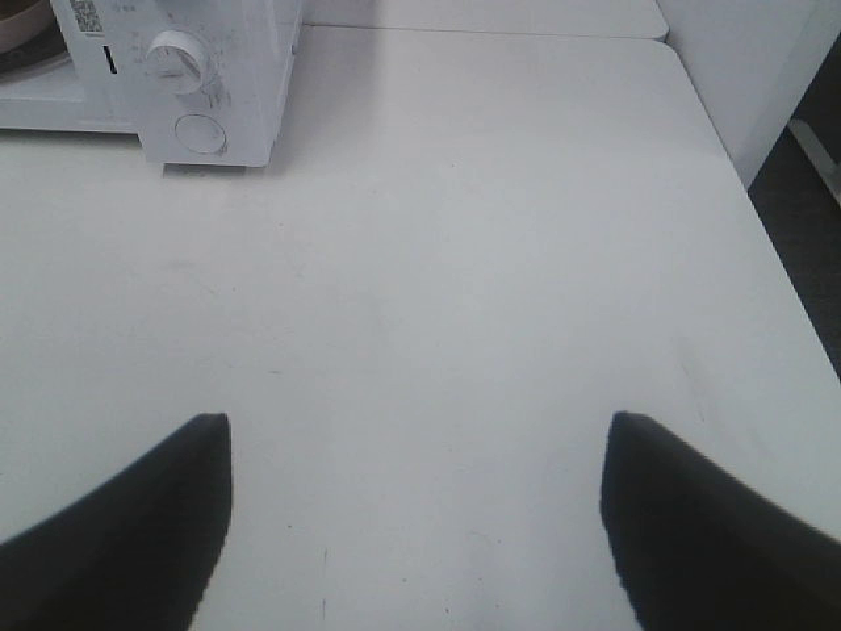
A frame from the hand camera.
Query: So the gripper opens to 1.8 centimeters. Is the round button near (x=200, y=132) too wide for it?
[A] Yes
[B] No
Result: A
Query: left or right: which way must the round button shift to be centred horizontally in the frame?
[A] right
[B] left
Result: A
